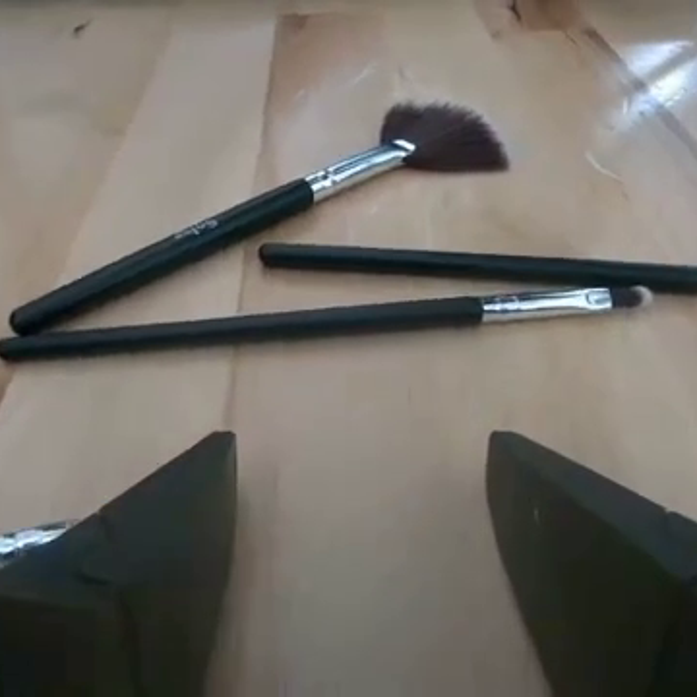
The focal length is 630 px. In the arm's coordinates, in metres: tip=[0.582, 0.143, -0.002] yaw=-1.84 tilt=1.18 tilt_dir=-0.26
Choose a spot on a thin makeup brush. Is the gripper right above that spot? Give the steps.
Thin makeup brush: at (436, 138)
Going straight down, the gripper lands at: (369, 479)
Offset right in the image ≈ 0.030 m
Offset up in the image ≈ 0.127 m
Image right, in the arm's axes = (cos(yaw), sin(yaw)) = (cos(-1.84), sin(-1.84)) = (-0.266, -0.964)
Image up, in the arm's axes = (-sin(yaw), cos(yaw)) = (0.964, -0.266)
Move = offset right × image right + offset up × image up = 0.030 × (-0.266, -0.964) + 0.127 × (0.964, -0.266) = (0.114, -0.063) m
Goal = tip + move = (0.582, 0.143) + (0.114, -0.063) = (0.696, 0.080) m
Length of the move = √(0.114² + (-0.063)²) = 0.130 m
Lined up (within 0.02 m)? 0.130 ≥ 0.02, so no
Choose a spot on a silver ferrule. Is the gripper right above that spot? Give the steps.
Silver ferrule: at (355, 171)
Going straight down, the gripper lands at: (369, 479)
Offset right in the image ≈ 0.003 m
Offset up in the image ≈ 0.102 m
Image right, in the arm's axes = (cos(yaw), sin(yaw)) = (cos(-1.84), sin(-1.84)) = (-0.266, -0.964)
Image up, in the arm's axes = (-sin(yaw), cos(yaw)) = (0.964, -0.266)
Move = offset right × image right + offset up × image up = 0.003 × (-0.266, -0.964) + 0.102 × (0.964, -0.266) = (0.098, -0.030) m
Goal = tip + move = (0.582, 0.143) + (0.098, -0.030) = (0.680, 0.113) m
Length of the move = √(0.098² + (-0.030)²) = 0.102 m
Lined up (within 0.02 m)? 0.102 ≥ 0.02, so no
